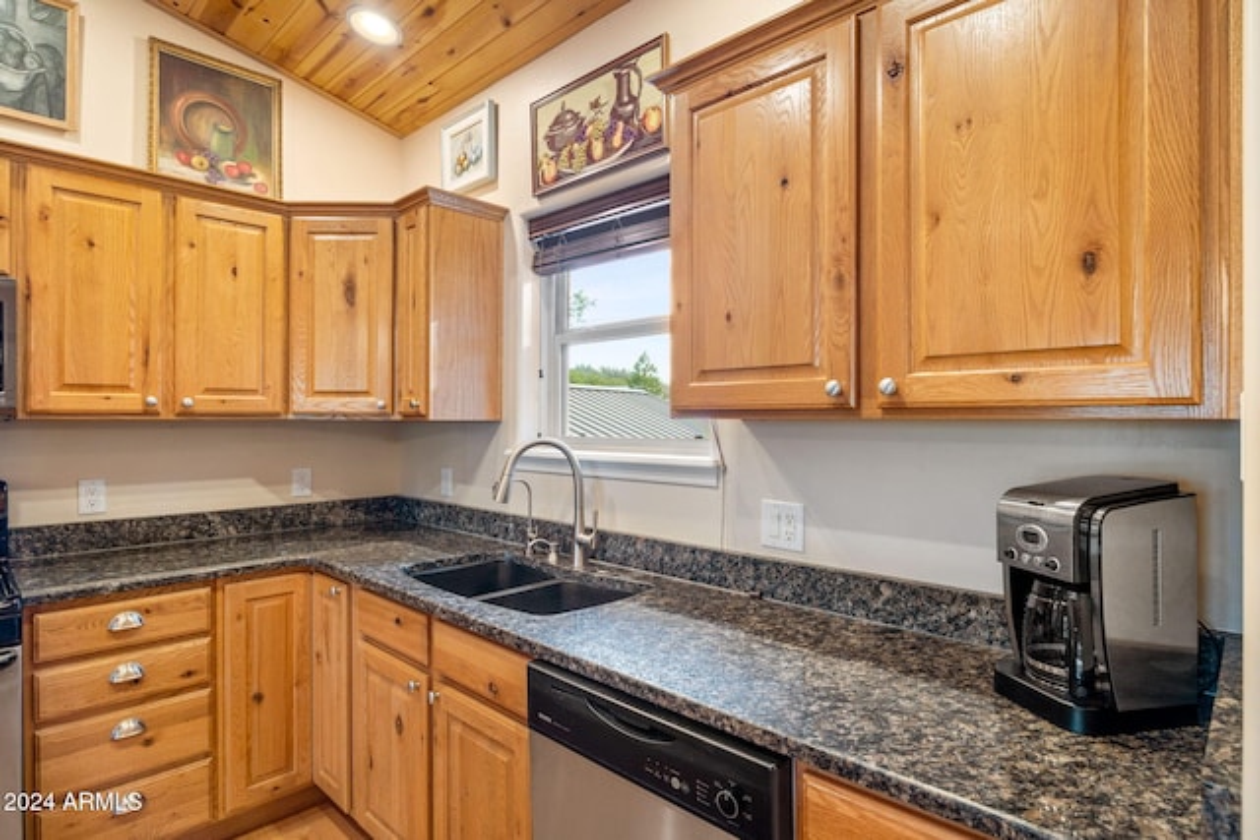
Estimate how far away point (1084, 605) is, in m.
0.958
